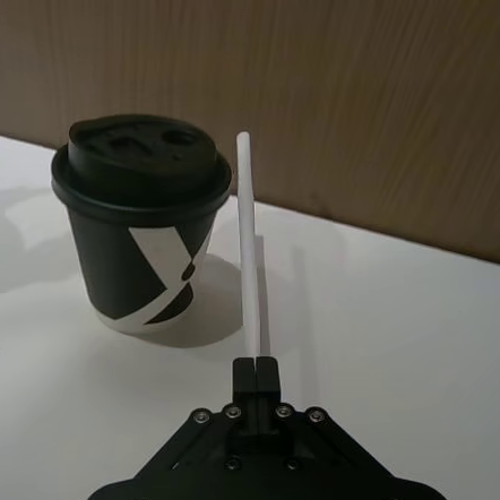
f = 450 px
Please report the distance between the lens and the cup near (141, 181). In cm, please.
19.2 centimeters.
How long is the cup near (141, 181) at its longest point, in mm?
114 millimeters.
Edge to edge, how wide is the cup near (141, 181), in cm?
7.7 centimeters.
